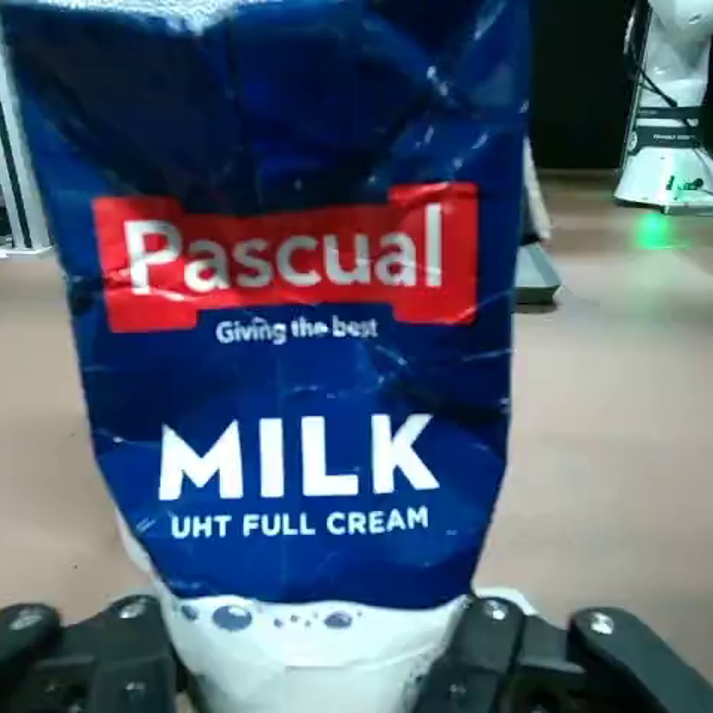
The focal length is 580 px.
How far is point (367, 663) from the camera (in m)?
0.085
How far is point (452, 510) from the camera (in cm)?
8.3
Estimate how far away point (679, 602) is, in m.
0.240
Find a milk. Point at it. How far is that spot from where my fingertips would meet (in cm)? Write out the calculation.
Where the fingertips would meet: at (334, 551), depth: about 15.6 cm
Milk: at (302, 370), depth: about 7.7 cm
Ahead = object depth - fingertip depth = 7.7 - 15.6 = -7.9 cm
Right of the fingertips: about 0.0 cm
Down from the fingertips: about -5.0 cm
Distance = sqrt(ahead^2 + right^2 + down^2) = sqrt((-7.9)^2 + 0.0^2 + (-5.0)^2) = 9.3 cm
